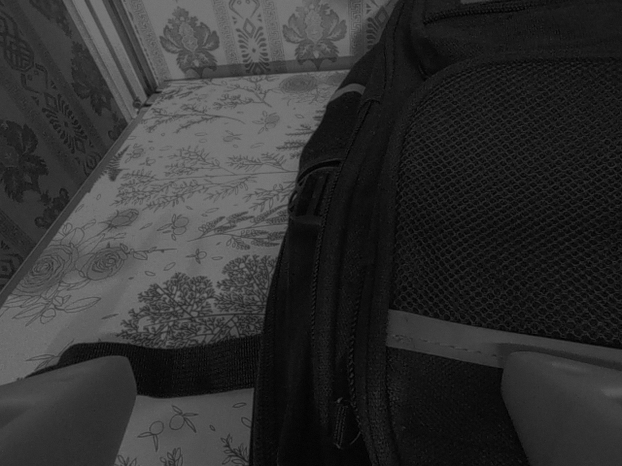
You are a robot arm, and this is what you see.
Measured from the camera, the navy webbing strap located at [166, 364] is 182 mm away.
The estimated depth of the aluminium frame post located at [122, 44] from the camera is 401 mm.
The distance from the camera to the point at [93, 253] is 245 mm.
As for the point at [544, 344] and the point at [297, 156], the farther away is the point at [297, 156].
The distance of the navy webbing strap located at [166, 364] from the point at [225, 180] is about 144 mm.
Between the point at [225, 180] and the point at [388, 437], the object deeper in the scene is the point at [225, 180].
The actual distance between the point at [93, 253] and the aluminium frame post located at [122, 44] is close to 273 mm.
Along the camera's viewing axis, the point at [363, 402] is 87 mm out.
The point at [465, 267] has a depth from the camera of 91 mm.
